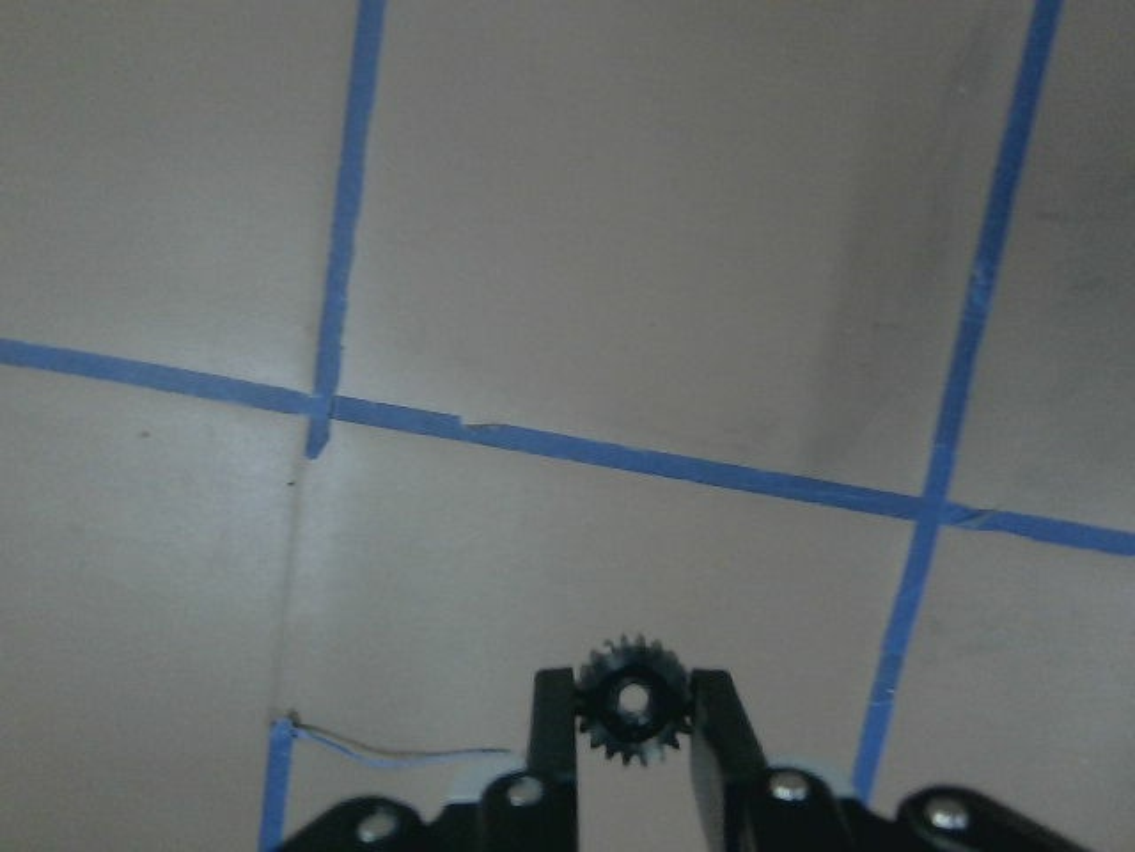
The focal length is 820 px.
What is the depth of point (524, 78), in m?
0.308
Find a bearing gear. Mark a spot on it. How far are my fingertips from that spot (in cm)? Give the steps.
Where the fingertips would meet: pixel (631, 723), depth ≈ 16.0 cm
Bearing gear: pixel (632, 684), depth ≈ 14.9 cm
Ahead = object depth - fingertip depth = 14.9 - 16.0 = -1.1 cm
Right of the fingertips ≈ -0.1 cm
Down from the fingertips ≈ -1.1 cm
Total distance = √(ahead² + right² + down²) = √((-1.1)² + (-0.1)² + (-1.1)²) = 1.6 cm
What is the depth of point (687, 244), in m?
0.317
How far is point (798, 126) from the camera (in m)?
0.309
